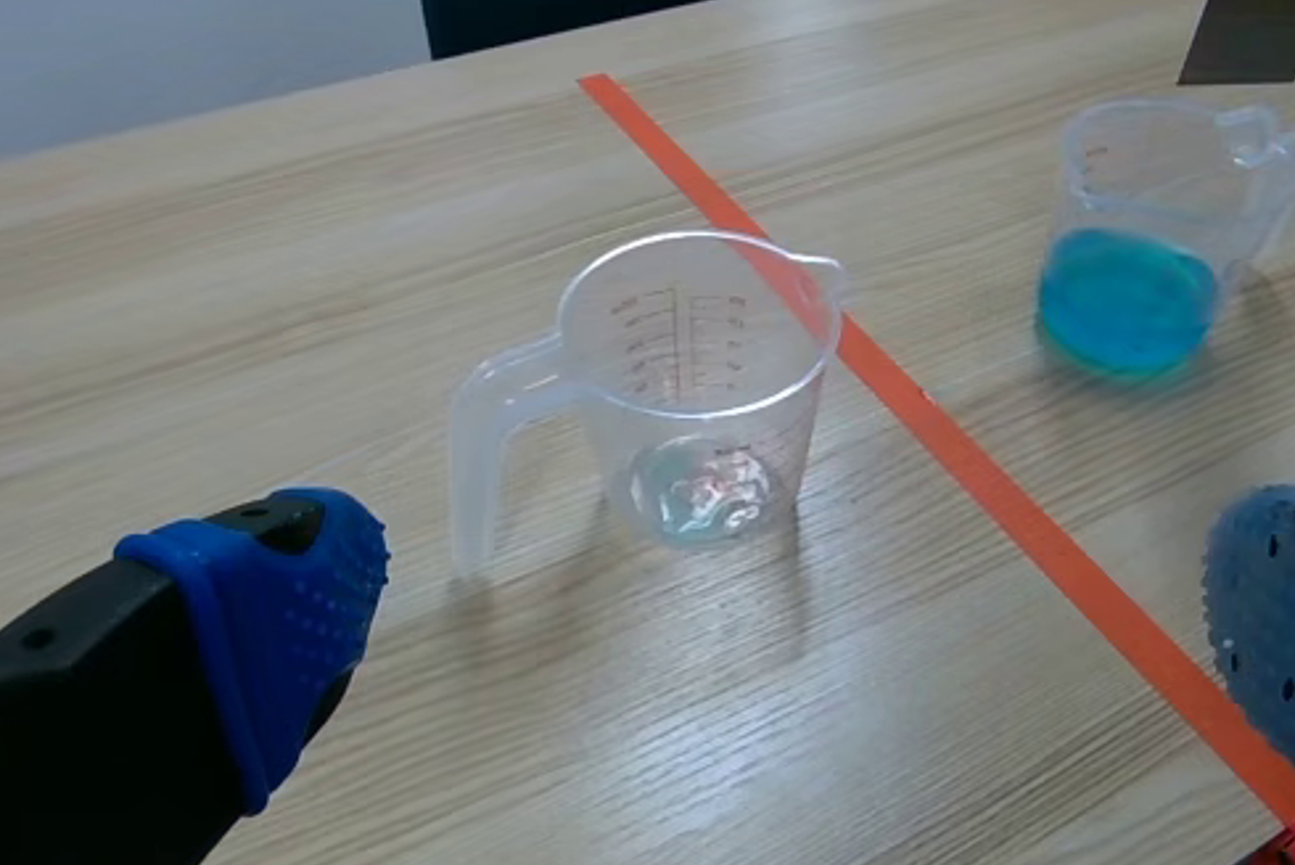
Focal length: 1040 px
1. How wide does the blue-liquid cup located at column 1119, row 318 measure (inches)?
about 3.2 in
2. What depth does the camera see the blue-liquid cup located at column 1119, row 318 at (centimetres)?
about 43.9 cm
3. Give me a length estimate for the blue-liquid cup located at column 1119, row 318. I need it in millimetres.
about 115 mm
